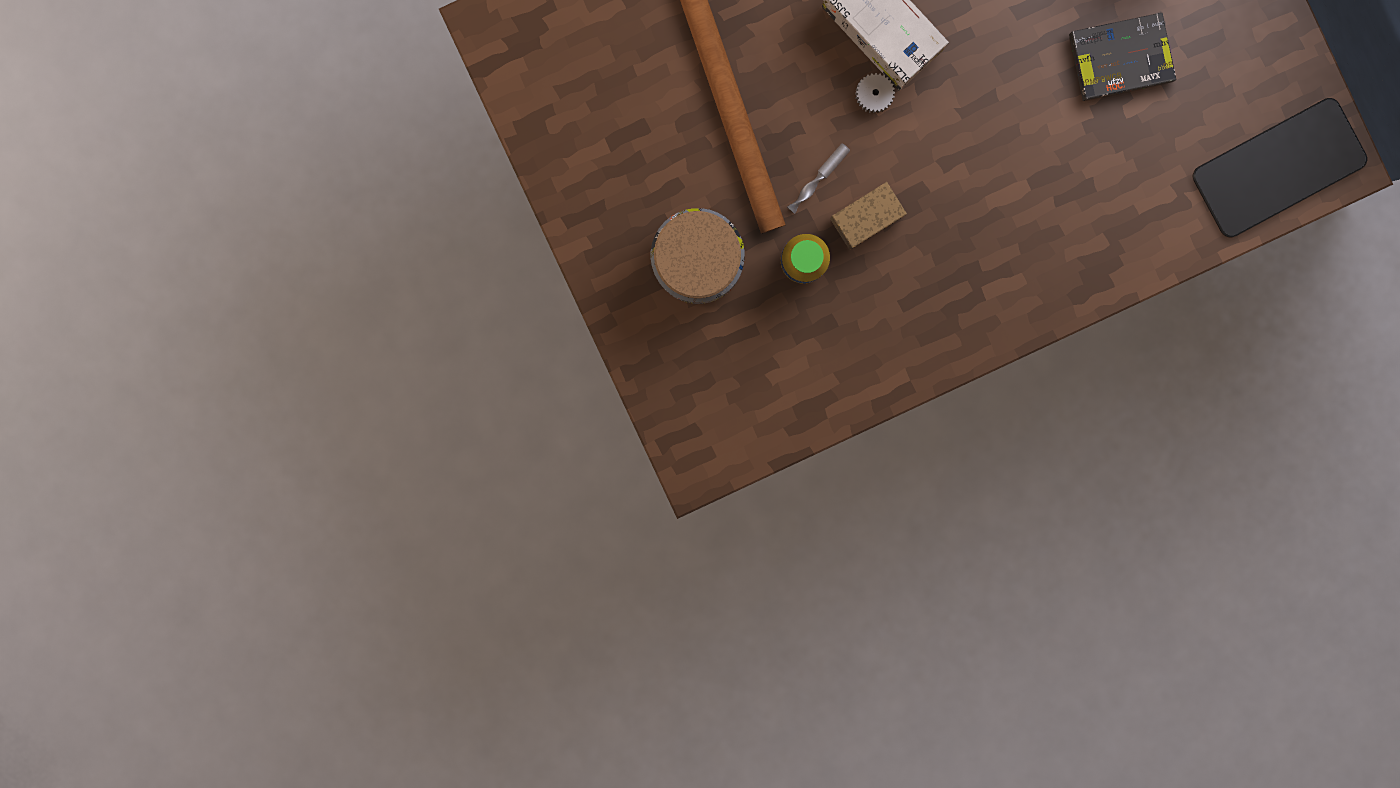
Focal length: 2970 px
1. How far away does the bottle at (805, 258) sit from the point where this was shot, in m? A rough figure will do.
2.7
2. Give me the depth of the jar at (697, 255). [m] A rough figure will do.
2.7
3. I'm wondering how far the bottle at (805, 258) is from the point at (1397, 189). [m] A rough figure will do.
1.0
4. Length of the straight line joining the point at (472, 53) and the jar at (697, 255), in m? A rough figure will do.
0.3
